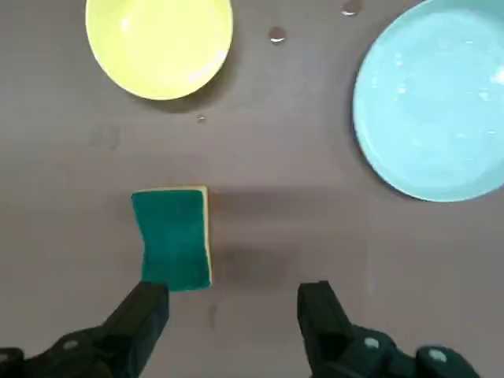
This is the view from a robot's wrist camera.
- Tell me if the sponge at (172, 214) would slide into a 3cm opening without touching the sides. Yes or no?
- No.
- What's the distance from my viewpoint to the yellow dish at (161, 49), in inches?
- Approximately 11.2in.
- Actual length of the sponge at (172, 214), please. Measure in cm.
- Approximately 10.0cm.
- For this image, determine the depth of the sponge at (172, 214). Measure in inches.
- Approximately 11.4in.
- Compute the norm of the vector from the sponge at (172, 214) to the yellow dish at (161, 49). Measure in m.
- Approximately 0.156m.
